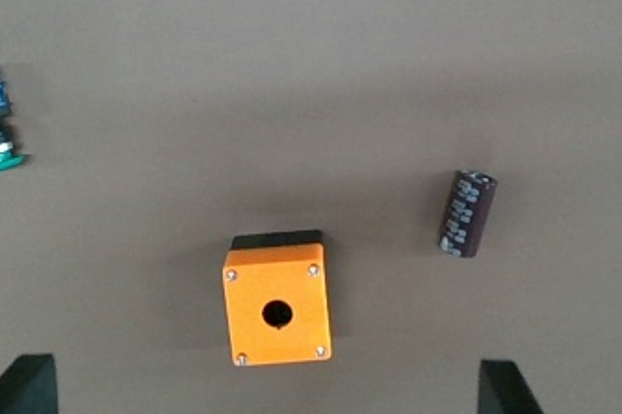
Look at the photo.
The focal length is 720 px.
How far to the left or right of where the gripper is pointing is the orange box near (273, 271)?
Answer: left 0.8 inches
How far ahead, along the approach direction, is the orange box from the gripper fingers?
Answer: about 13.5 inches
